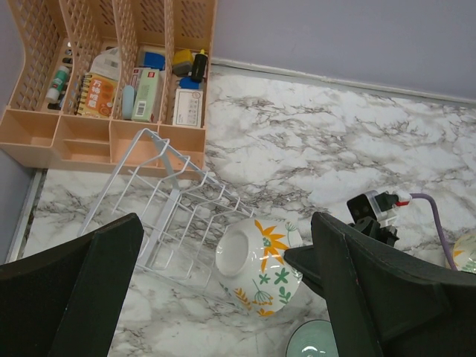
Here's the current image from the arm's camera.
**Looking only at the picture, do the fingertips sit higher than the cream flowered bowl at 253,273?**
yes

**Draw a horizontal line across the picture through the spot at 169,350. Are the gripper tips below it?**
no

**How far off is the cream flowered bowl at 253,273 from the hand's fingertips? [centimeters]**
17.0

